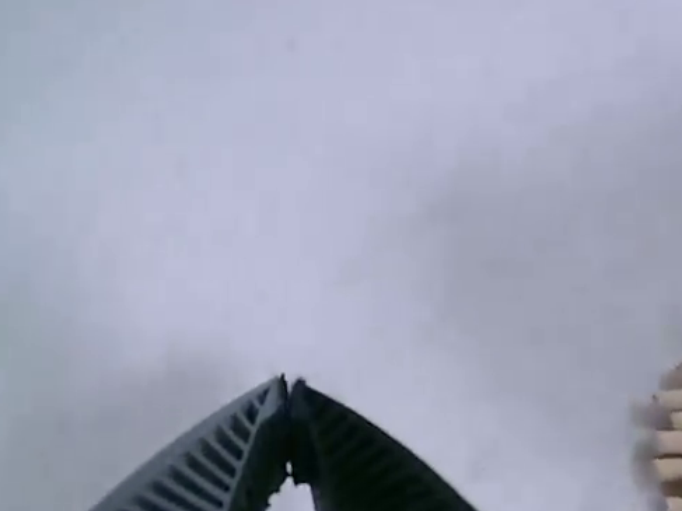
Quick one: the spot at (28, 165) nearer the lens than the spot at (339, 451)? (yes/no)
no

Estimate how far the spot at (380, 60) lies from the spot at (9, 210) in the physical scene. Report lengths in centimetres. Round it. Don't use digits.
fourteen centimetres

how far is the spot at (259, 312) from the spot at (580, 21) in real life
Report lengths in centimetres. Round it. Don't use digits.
fifteen centimetres

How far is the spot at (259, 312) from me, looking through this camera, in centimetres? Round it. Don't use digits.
nineteen centimetres

